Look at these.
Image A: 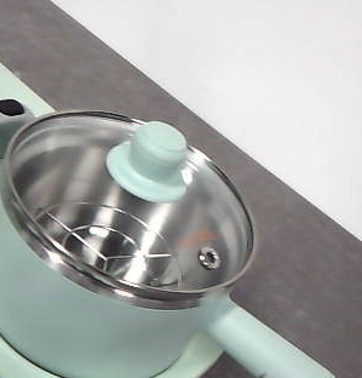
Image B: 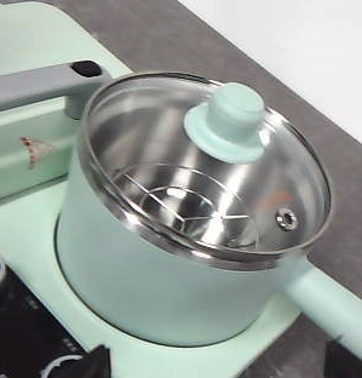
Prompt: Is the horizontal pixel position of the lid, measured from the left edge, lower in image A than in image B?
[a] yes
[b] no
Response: a

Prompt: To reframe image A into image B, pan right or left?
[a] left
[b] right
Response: a

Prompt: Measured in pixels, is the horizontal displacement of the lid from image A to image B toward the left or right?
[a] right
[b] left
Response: a

